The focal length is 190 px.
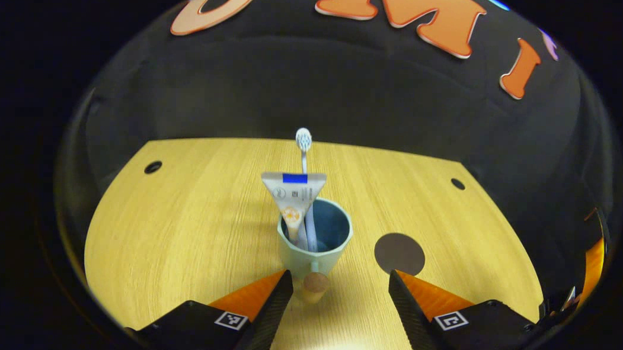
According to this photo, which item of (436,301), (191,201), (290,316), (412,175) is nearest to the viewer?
(436,301)

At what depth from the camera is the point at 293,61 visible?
1.154ft

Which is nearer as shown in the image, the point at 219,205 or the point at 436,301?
the point at 436,301

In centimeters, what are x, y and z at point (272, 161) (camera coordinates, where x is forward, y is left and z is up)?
(46.8, 9.7, 3.9)

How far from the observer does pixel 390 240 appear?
299 mm

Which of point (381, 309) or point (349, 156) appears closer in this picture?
point (381, 309)

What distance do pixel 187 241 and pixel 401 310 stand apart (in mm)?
330

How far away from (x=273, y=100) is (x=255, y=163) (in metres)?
0.183

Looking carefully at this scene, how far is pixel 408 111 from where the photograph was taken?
447 millimetres

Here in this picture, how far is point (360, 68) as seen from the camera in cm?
36.2

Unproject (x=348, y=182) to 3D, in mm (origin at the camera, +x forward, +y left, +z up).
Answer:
(423, -84, -19)

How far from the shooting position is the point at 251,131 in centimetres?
50.0

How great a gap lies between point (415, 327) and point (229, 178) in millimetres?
433

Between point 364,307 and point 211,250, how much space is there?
25.6 cm

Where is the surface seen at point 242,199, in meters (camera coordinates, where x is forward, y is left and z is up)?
(0.359, 0.140, -0.053)

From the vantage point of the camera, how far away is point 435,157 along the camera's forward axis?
570 millimetres

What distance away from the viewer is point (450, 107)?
0.403 m

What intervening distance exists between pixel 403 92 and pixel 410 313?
19.90 inches

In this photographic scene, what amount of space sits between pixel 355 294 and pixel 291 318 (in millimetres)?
100

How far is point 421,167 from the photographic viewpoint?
1.691 feet

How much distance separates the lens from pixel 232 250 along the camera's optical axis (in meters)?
0.265

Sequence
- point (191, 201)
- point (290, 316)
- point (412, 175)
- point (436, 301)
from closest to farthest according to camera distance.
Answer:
point (436, 301), point (290, 316), point (191, 201), point (412, 175)

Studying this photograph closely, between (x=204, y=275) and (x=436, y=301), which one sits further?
(x=204, y=275)
